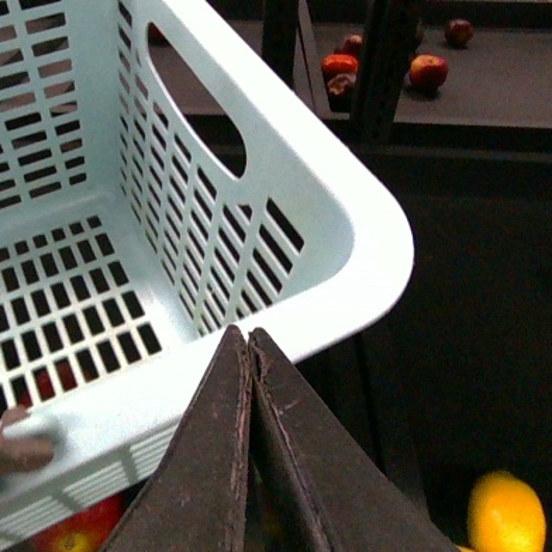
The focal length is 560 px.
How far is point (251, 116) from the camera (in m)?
0.216
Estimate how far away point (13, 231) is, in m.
0.407
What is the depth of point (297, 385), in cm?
8.1
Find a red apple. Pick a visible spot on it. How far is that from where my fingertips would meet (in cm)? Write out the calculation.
Where the fingertips would meet: pixel (242, 346), depth ≈ 10.0 cm
Red apple: pixel (428, 72), depth ≈ 111.2 cm
Forward = object depth - fingertip depth = 111.2 - 10.0 = 101.2 cm
Right of the fingertips ≈ 45.0 cm
Down from the fingertips ≈ -31.9 cm
Straight-line distance = sqrt(forward^2 + right^2 + down^2) = sqrt(101.2^2 + 45.0^2 + (-31.9)^2) = 115.3 cm
